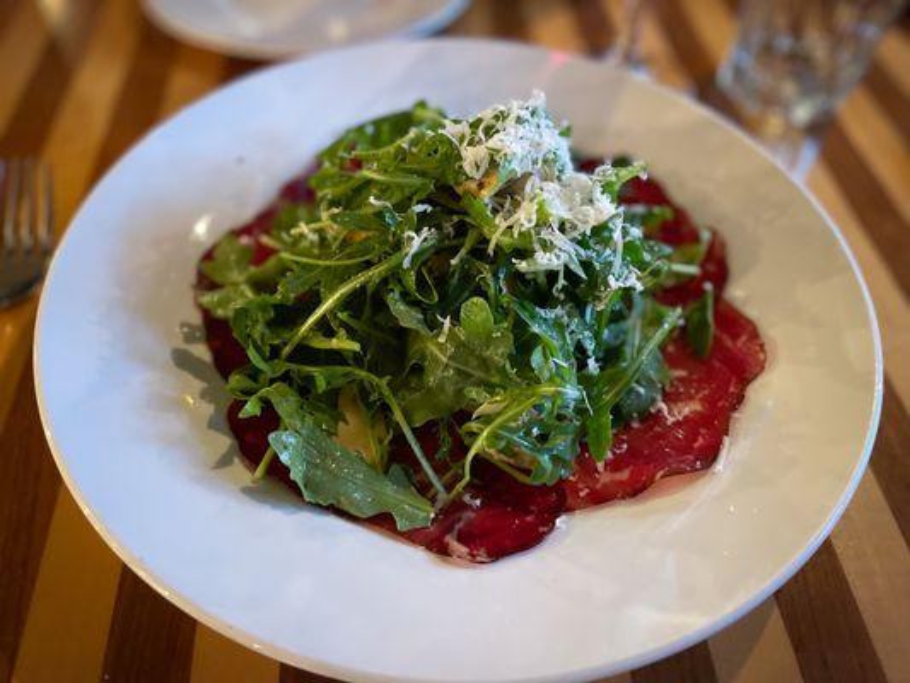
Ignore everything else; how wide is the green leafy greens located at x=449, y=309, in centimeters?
Roughly 14.9 centimeters.
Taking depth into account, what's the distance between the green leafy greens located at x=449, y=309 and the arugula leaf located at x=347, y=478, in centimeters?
Roughly 6.1 centimeters.
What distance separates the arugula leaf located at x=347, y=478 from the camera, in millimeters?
Roughly 333 millimeters.
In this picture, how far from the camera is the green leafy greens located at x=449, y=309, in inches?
Roughly 14.0 inches.
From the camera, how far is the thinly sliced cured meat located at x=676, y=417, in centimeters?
Roughly 36.2 centimeters.
